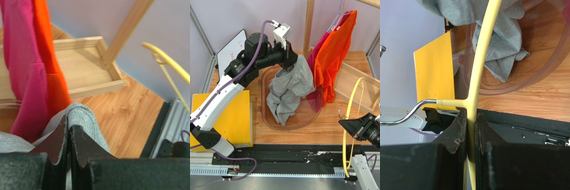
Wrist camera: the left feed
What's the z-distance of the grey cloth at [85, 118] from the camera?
13.8 cm

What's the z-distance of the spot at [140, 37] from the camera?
69.7 cm

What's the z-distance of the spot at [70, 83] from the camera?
68.3 cm

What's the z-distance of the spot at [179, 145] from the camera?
54.8 cm

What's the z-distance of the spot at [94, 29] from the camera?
77.7 cm

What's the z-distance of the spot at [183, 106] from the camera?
81.3 cm

